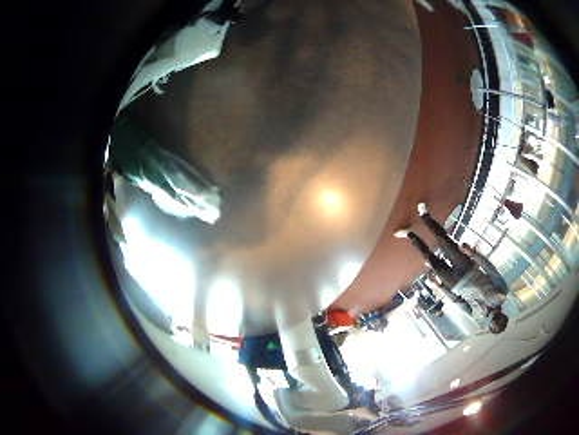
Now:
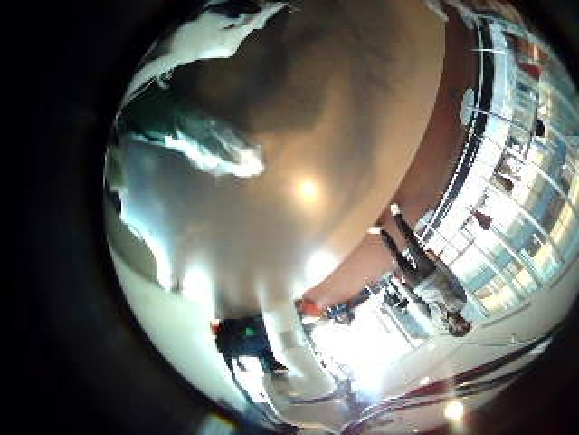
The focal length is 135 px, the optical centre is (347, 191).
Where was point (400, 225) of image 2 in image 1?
[431, 224]
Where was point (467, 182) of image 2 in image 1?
[493, 169]
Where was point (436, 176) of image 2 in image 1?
[462, 168]
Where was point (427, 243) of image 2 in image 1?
[459, 241]
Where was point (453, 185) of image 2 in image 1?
[478, 175]
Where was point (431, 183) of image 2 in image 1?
[457, 176]
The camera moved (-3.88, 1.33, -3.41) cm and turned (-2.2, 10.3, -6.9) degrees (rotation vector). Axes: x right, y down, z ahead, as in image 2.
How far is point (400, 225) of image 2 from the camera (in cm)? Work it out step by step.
Same point in image 1: (431, 224)
Lens distortion: too large to triangulate
Estimated depth ≈ 144.0 cm
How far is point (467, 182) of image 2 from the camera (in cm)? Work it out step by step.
Same point in image 1: (493, 169)
Lens distortion: too large to triangulate
Estimated depth ≈ 199.1 cm
